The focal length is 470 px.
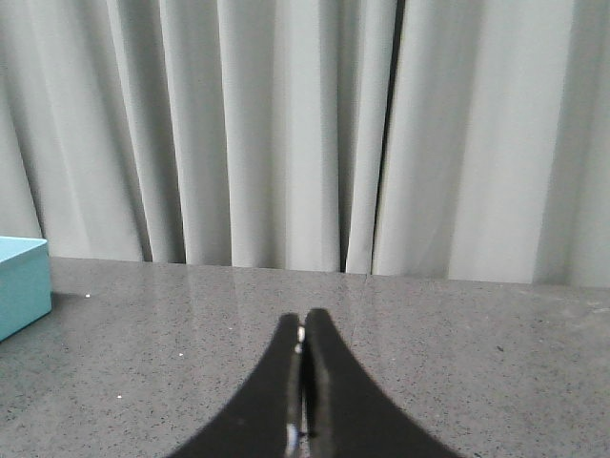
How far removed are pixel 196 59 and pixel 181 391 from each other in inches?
19.32

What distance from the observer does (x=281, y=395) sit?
0.076 metres

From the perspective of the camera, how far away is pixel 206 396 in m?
0.474

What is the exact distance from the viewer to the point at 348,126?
71.1cm

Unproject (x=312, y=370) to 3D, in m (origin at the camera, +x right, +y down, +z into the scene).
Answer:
(0.002, 0.028, 0.087)

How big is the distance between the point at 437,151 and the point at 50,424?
1.908 ft

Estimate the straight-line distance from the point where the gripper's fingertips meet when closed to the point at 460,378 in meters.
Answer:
0.426

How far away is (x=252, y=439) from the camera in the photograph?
0.064 metres

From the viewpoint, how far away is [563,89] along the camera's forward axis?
616mm

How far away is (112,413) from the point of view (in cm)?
45.4

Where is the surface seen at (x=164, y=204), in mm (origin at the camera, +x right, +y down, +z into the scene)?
(-240, -23, 819)

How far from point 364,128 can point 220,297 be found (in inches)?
12.78

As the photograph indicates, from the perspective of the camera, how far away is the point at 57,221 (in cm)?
86.8

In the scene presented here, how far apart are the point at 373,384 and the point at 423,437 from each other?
0.66 inches

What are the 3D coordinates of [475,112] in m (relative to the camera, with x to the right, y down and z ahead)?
(0.248, -0.151, 0.676)

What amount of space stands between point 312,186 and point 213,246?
0.229 metres

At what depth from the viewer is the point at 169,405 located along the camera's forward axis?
18.22 inches

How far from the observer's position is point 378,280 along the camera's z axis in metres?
0.732

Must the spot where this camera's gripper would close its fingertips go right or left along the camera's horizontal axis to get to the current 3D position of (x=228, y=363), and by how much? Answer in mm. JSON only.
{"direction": "left", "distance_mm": 86}

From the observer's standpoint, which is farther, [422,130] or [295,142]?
[295,142]

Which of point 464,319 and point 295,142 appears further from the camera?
point 295,142

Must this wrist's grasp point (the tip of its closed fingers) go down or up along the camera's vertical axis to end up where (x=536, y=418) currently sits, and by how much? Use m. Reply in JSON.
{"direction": "down", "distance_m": 0.149}

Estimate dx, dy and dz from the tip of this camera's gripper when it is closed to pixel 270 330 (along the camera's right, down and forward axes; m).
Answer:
(-0.043, 0.110, 0.477)

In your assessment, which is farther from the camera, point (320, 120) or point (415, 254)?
point (415, 254)

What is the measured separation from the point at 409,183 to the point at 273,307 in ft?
0.886

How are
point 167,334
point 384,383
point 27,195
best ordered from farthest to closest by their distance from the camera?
1. point 27,195
2. point 167,334
3. point 384,383

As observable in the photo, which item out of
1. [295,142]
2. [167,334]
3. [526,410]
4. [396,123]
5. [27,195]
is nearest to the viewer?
[526,410]
